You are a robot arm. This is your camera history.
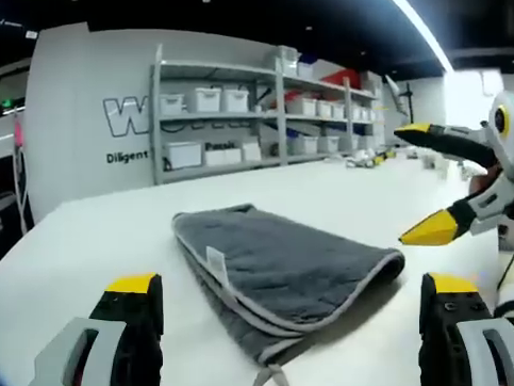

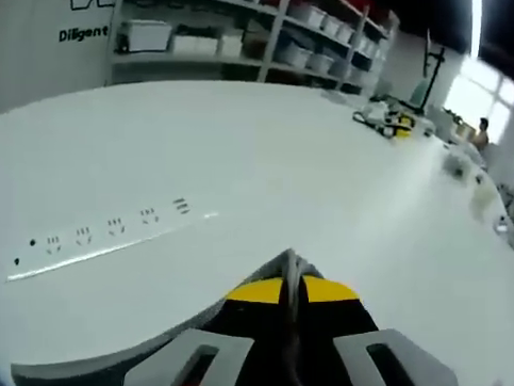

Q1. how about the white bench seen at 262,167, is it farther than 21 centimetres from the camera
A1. Yes.

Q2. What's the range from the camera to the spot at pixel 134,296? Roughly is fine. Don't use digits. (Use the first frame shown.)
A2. Seven centimetres.

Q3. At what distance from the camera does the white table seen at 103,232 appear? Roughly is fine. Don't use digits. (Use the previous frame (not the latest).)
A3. Forty-three centimetres.

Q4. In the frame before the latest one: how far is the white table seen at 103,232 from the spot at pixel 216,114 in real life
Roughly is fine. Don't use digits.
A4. One hundred ninety-seven centimetres.

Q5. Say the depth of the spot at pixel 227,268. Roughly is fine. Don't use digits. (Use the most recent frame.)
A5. Twenty-one centimetres.

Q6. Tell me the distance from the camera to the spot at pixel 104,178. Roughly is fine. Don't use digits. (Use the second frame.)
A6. Twenty-six centimetres.

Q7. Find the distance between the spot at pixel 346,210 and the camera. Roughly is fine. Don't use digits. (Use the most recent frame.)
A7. Thirty-two centimetres.

